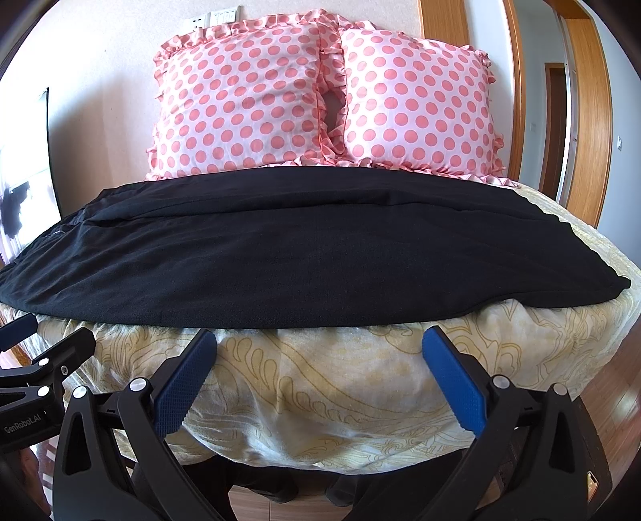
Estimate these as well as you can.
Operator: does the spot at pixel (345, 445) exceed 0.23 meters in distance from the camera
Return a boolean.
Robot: False
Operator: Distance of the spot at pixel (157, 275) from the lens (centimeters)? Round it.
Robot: 16 centimeters or so.
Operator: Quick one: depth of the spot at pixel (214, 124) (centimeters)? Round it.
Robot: Estimated at 45 centimeters.
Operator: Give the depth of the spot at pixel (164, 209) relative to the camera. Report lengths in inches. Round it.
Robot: I'd say 10 inches.
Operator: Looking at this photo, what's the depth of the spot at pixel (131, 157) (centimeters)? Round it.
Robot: That's 59 centimeters.
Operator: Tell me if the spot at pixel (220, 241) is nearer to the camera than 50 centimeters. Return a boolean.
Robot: True
